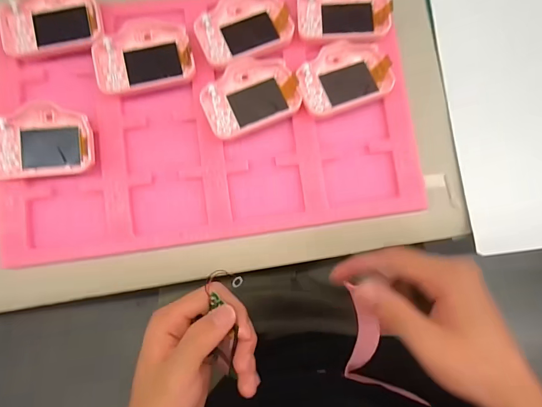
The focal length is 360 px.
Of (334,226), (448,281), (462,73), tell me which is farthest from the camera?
(462,73)

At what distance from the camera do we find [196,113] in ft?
1.08

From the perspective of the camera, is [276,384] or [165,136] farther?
[276,384]

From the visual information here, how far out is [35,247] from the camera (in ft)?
1.07

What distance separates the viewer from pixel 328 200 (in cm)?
32.1

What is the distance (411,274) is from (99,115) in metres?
0.29

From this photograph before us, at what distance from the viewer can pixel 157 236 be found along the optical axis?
0.32 m

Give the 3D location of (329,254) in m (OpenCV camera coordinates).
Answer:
(0.053, 0.045, 0.324)

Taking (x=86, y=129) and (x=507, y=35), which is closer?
(x=86, y=129)

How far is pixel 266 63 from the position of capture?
0.32 m

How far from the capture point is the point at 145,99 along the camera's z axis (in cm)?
33.4

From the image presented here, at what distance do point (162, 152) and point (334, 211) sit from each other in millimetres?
163

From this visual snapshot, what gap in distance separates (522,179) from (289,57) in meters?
0.54

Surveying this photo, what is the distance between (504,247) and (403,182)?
0.53 meters

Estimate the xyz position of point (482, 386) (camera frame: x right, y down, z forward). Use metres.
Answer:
(0.136, 0.117, 0.226)

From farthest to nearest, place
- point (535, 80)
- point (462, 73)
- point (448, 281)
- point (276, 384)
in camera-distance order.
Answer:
1. point (462, 73)
2. point (535, 80)
3. point (276, 384)
4. point (448, 281)

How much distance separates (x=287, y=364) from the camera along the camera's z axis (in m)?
0.41

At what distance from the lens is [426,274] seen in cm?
25.1

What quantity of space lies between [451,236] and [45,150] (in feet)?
1.21

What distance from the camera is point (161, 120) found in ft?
1.10

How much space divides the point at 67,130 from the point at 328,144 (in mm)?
230

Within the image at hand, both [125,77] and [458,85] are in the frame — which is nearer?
[125,77]

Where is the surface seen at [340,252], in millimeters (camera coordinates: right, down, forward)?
(63, 44, 323)
